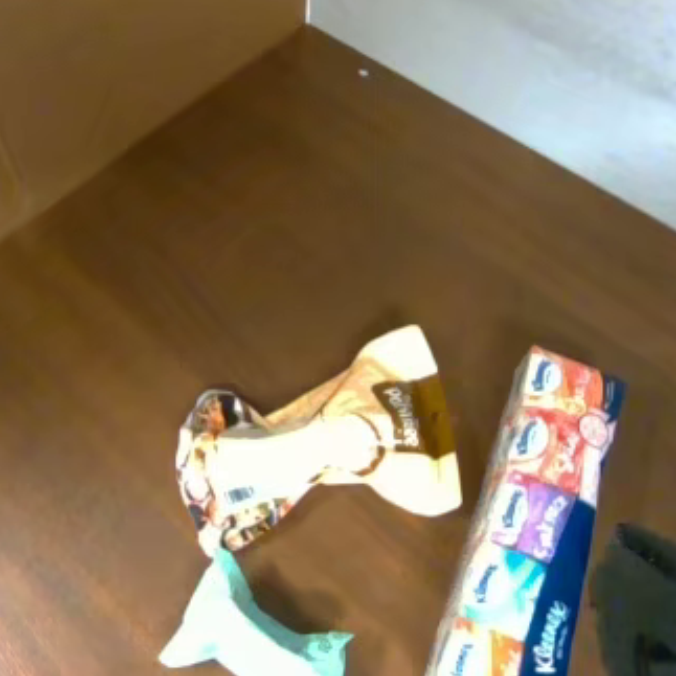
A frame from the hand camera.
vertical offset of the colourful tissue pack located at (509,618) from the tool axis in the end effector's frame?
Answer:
Shift 29 centimeters down.
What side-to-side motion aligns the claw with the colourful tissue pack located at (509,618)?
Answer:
Around 16 centimeters to the right.
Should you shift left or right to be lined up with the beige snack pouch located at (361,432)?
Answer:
Right.
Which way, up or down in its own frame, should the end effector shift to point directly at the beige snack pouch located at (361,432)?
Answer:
Move down.
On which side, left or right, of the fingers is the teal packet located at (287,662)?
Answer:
Going by the photo, right.
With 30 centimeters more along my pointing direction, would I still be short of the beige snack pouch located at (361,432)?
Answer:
yes
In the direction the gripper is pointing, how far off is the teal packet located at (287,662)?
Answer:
It's 22 centimeters.
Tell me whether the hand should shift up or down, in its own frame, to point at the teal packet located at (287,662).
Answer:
Go down.
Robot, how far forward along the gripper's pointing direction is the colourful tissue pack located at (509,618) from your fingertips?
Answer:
Roughly 24 centimeters.
